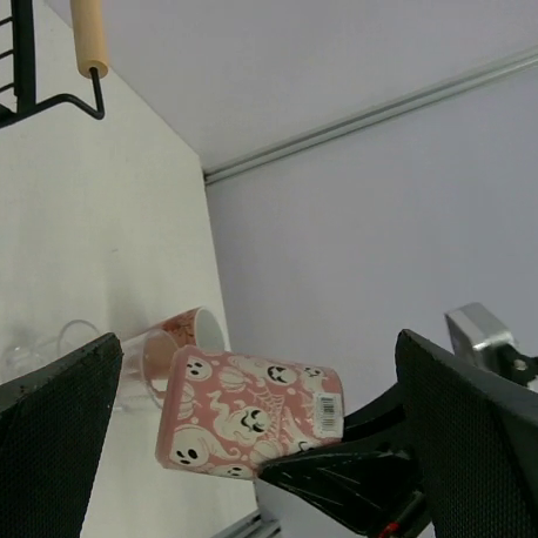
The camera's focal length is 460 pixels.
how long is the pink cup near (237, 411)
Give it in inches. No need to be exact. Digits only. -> 5
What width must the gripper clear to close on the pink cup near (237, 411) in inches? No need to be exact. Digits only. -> 3
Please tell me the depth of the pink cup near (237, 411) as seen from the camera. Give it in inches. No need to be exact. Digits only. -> 12
